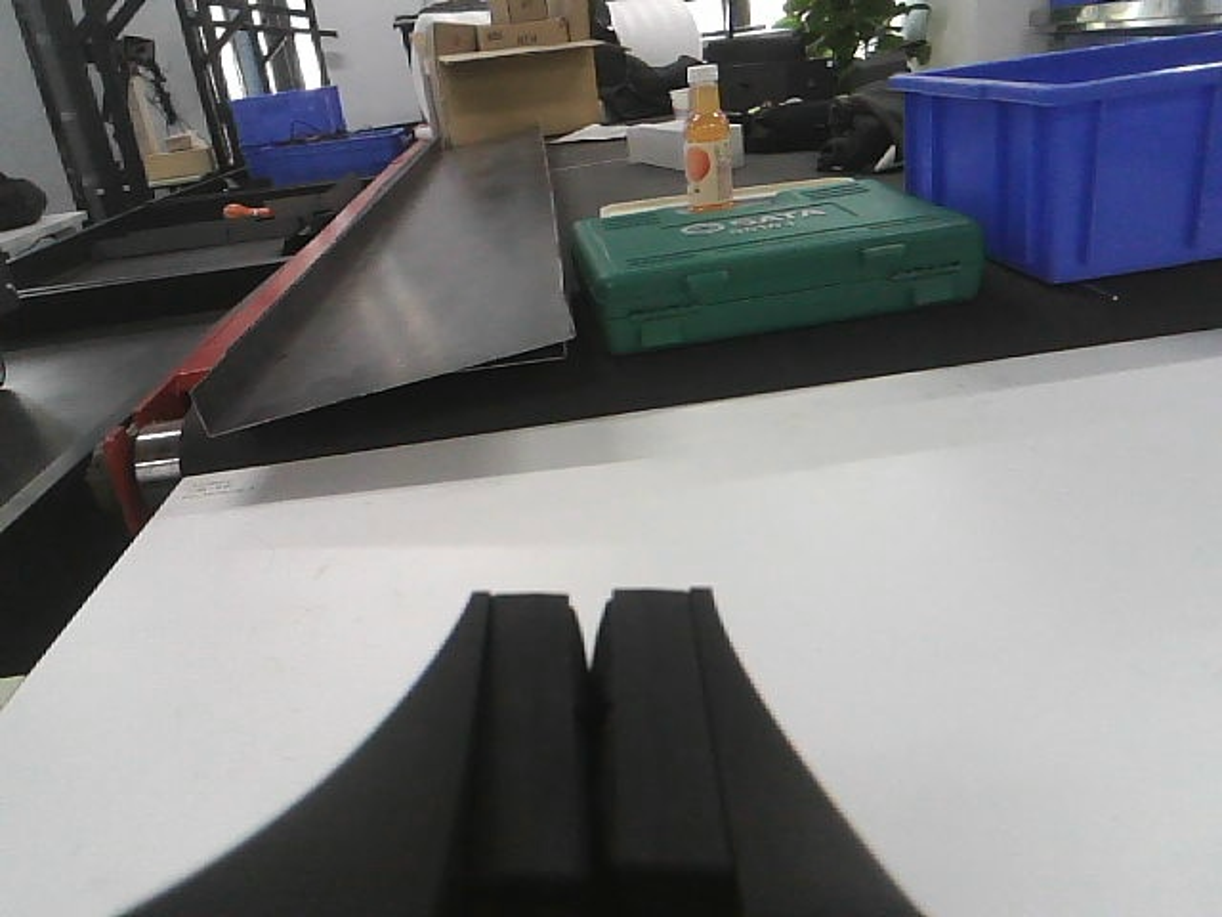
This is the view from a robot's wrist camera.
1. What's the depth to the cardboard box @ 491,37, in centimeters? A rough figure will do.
Roughly 263 cm.
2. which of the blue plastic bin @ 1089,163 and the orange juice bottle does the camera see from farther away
That would be the orange juice bottle.
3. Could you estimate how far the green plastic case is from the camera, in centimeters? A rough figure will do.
I'd estimate 80 cm.
